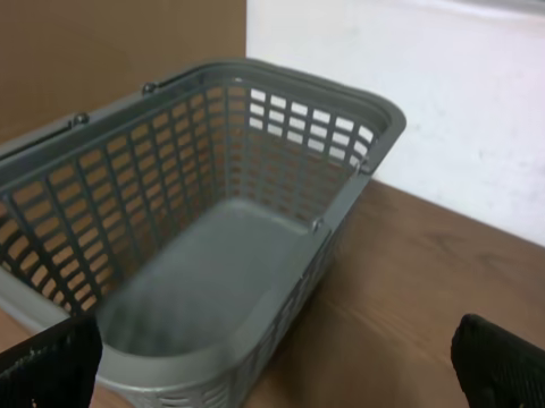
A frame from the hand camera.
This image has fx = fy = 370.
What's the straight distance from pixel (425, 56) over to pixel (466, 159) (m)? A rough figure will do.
approx 0.20 m

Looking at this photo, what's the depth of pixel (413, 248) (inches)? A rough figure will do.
Close to 26 in.

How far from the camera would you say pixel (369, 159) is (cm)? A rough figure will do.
About 36 cm.

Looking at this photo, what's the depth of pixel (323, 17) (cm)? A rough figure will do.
Approximately 67 cm.

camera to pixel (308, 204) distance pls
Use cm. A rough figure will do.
Depth: 60 cm.

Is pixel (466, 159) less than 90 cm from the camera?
Yep

